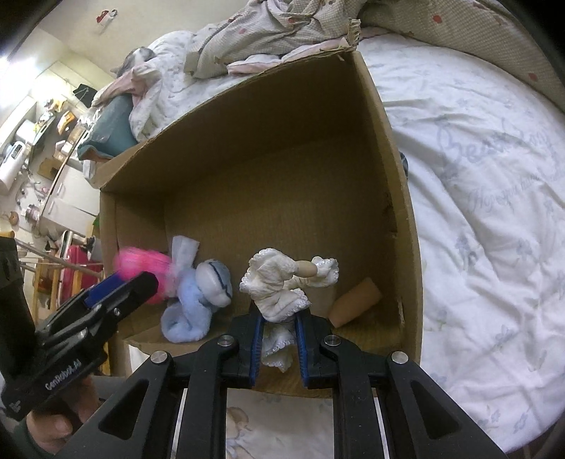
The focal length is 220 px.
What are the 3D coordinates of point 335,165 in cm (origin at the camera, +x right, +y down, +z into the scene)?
(4.9, -7.2, 18.4)

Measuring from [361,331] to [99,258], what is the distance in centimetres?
195.1

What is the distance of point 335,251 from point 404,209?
0.113 meters

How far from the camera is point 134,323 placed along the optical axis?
0.209m

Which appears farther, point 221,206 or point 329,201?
point 221,206

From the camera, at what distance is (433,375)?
12.9 centimetres

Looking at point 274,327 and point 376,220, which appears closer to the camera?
point 274,327

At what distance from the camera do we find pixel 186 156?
17.9 centimetres

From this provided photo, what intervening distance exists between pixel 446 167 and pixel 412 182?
0.045 meters

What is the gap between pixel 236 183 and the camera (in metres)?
0.227

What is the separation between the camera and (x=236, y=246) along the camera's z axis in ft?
0.758

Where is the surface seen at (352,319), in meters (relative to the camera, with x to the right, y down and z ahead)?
(0.062, 0.065, 0.174)

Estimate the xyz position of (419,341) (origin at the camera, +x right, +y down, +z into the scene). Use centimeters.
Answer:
(6.3, 4.4, 7.8)

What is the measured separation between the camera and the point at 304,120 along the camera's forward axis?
0.152m

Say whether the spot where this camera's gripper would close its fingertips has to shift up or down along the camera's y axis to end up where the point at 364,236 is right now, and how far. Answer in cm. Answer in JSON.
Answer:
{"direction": "up", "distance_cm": 4.4}

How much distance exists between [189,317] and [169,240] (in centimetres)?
14.2

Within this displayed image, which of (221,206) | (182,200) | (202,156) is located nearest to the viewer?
(202,156)

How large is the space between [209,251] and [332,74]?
21.8 centimetres

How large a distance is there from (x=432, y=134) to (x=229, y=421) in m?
0.413

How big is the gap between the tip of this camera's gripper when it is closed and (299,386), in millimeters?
52

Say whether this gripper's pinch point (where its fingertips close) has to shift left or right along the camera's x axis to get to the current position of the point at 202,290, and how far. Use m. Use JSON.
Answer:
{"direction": "left", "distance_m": 0.071}

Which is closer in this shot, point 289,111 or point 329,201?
point 289,111

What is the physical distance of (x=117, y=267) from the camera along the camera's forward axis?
0.203m

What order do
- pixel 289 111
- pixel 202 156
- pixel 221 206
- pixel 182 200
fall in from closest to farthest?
pixel 289 111 < pixel 202 156 < pixel 221 206 < pixel 182 200

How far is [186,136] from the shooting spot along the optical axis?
145 millimetres

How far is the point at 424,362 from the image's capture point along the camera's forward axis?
139 mm

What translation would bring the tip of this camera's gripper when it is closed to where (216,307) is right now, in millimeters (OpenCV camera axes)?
(-64, 24, 69)
